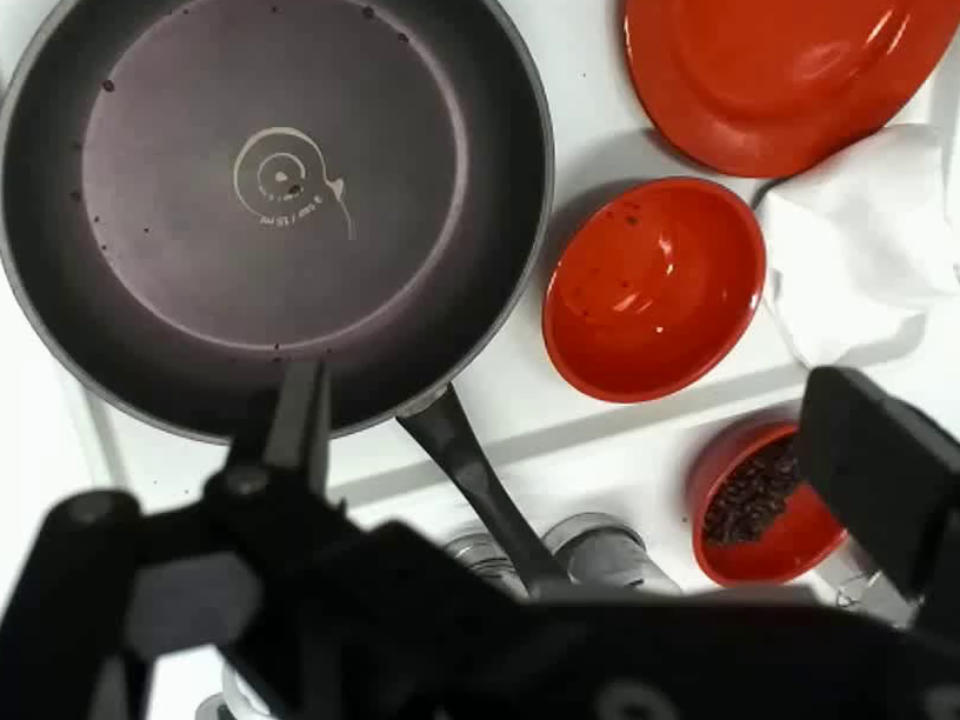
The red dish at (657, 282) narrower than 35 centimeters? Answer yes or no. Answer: yes
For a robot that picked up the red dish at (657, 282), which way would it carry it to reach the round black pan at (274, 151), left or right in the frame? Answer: left
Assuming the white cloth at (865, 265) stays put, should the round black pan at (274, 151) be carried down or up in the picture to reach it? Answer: down
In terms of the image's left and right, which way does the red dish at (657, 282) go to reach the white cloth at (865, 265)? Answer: right
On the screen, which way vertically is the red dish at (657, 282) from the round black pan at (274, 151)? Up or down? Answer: down
